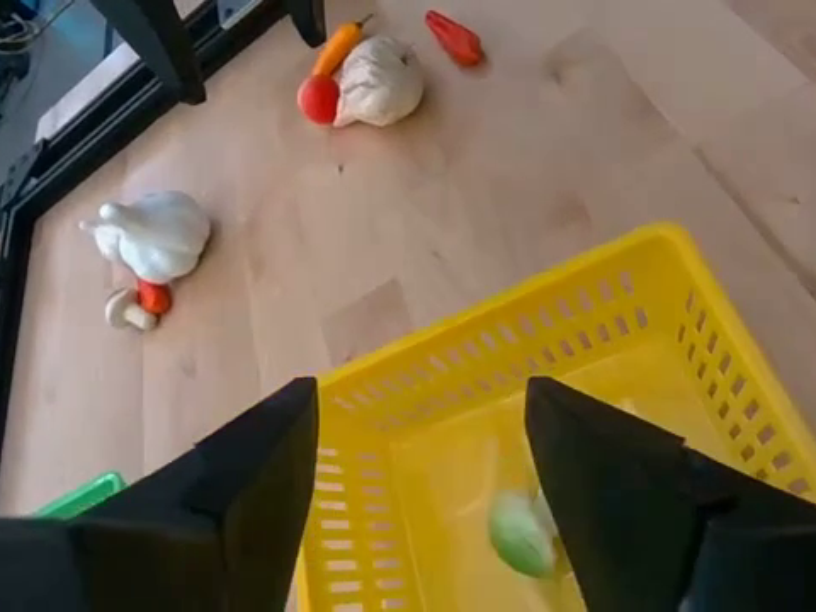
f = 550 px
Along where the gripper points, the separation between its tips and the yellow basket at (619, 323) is 8.5 cm.
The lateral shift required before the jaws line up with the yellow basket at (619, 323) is 7.4 cm to the right.
